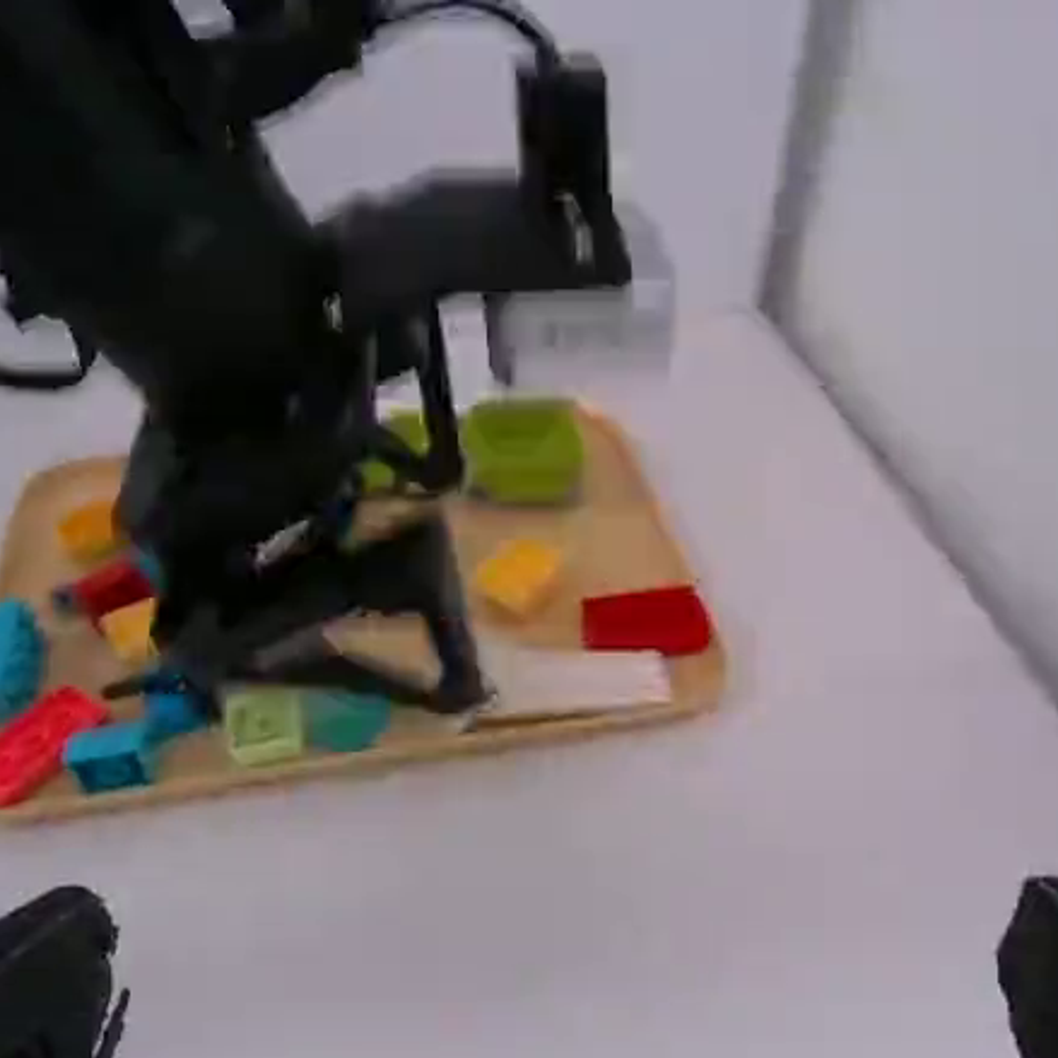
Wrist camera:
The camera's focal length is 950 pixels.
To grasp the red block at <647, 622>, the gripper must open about 3.3 cm.
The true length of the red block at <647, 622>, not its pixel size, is 6.9 cm.
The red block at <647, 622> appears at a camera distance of 49.9 cm.
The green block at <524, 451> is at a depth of 60.4 cm.
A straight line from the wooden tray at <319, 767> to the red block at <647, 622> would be 18.1 cm long.
